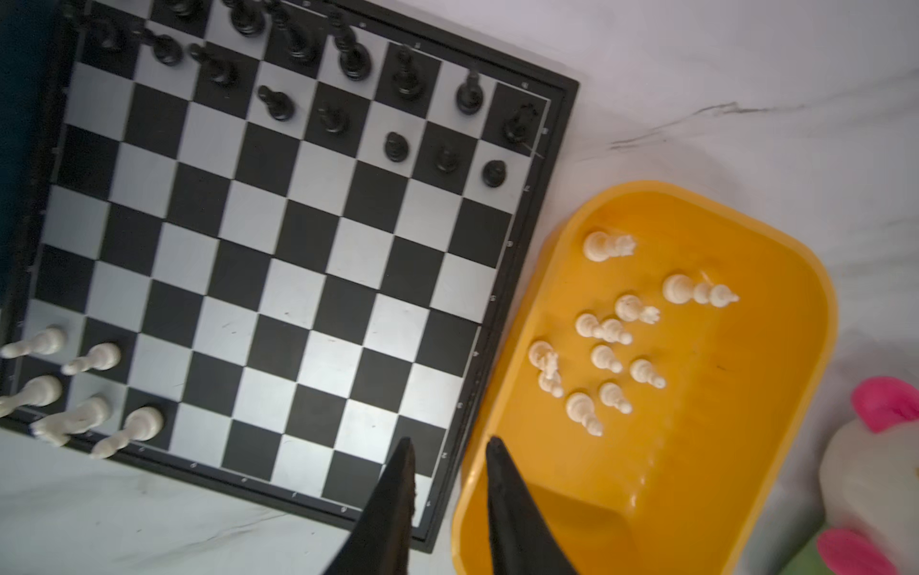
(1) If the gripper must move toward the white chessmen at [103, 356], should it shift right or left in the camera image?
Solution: left
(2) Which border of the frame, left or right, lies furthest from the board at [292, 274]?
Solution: right
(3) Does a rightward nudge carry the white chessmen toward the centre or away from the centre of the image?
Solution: toward the centre
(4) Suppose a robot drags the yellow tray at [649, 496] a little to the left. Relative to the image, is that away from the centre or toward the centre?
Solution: toward the centre
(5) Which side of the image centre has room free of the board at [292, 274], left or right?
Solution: right
